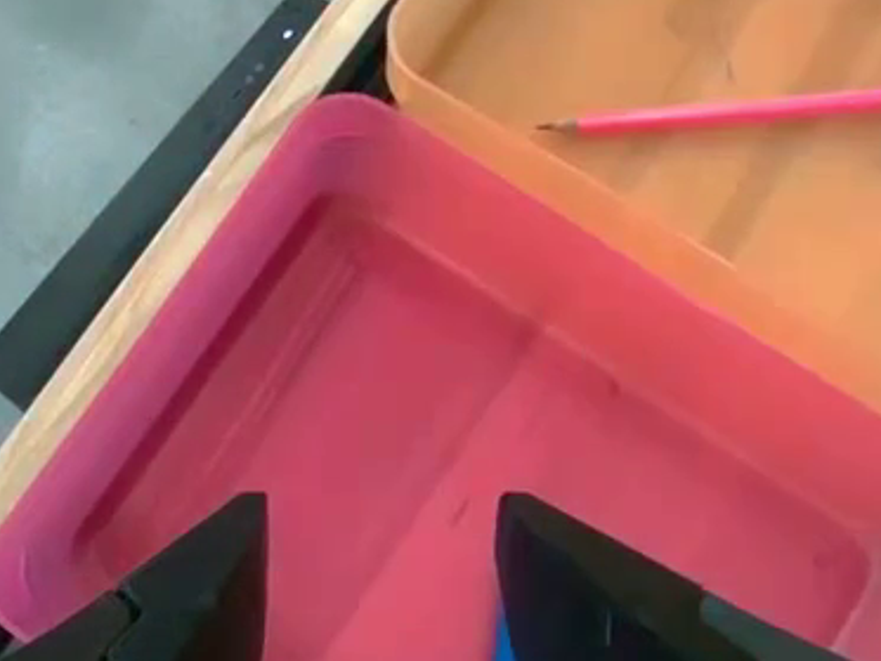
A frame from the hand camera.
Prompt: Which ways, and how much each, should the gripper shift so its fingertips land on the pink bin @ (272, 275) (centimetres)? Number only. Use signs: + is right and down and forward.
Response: (-3, +0, +19)

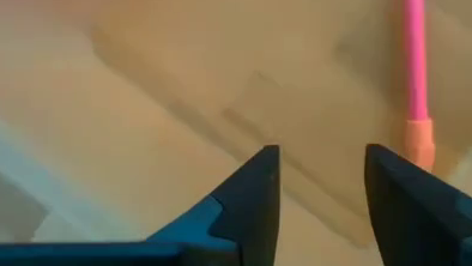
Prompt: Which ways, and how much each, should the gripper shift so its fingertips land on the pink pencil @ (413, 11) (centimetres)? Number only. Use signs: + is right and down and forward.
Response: (+4, -3, +6)

